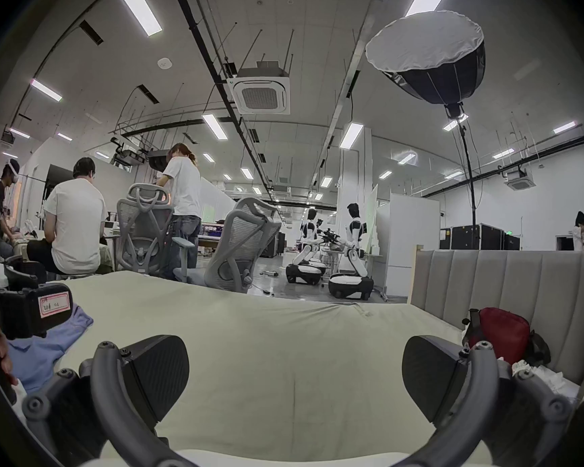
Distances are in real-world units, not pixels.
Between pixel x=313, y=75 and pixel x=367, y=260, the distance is 456.9 centimetres.
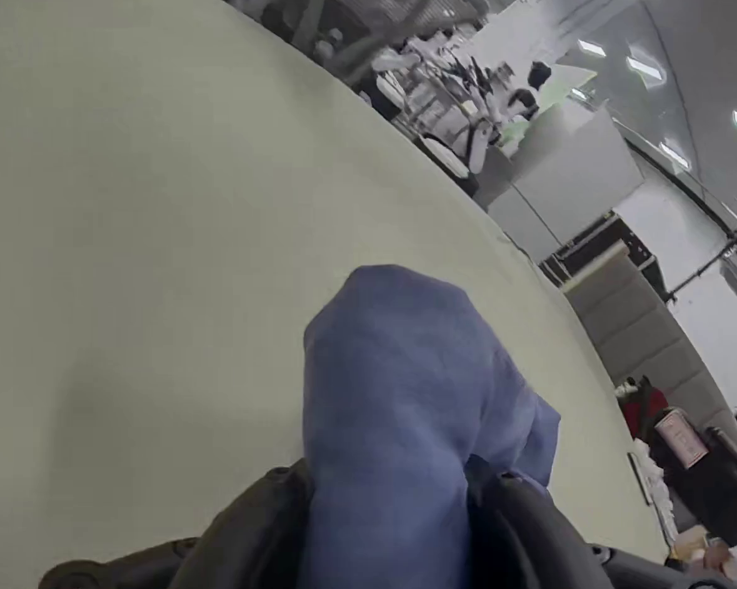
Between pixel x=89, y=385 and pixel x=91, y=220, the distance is 9.4 centimetres.
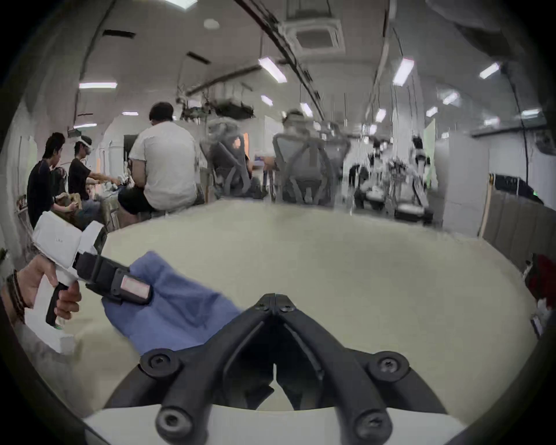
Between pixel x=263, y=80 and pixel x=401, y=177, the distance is 630.7 centimetres.
